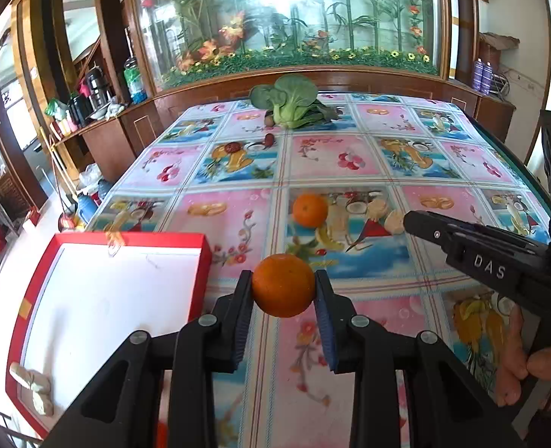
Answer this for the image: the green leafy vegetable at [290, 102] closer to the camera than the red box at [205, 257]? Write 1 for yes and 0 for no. 0
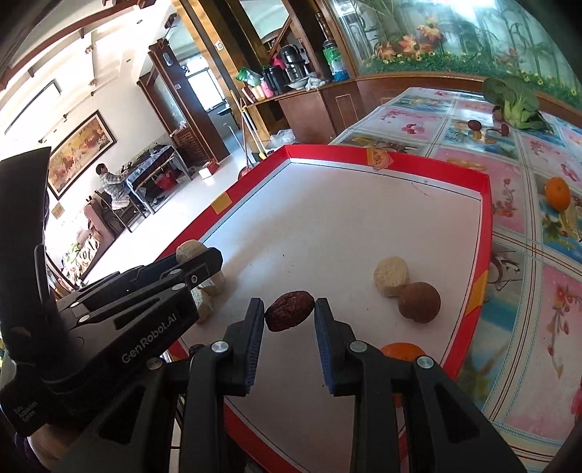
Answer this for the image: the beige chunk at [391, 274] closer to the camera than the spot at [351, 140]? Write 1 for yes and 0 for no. 1
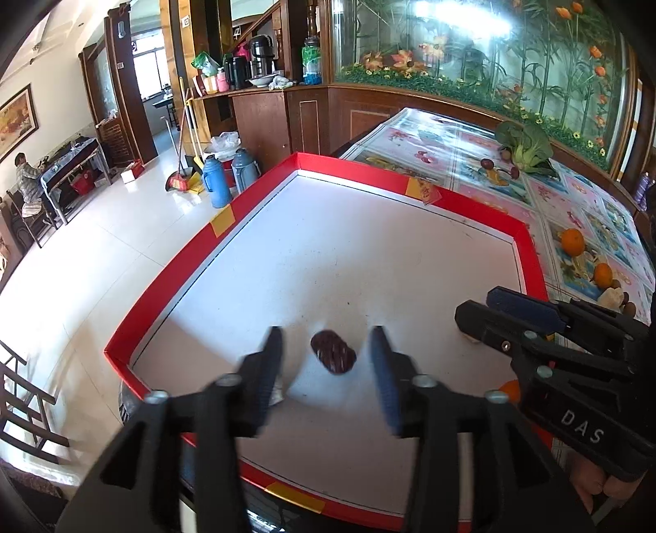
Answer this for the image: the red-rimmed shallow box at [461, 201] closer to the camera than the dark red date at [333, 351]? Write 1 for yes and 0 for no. 0
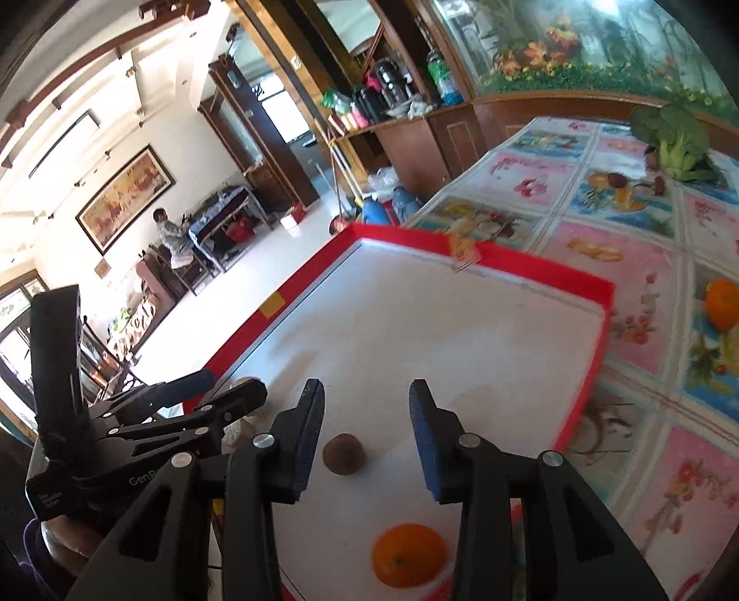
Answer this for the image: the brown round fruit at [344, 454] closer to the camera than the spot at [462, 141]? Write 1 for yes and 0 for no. 1
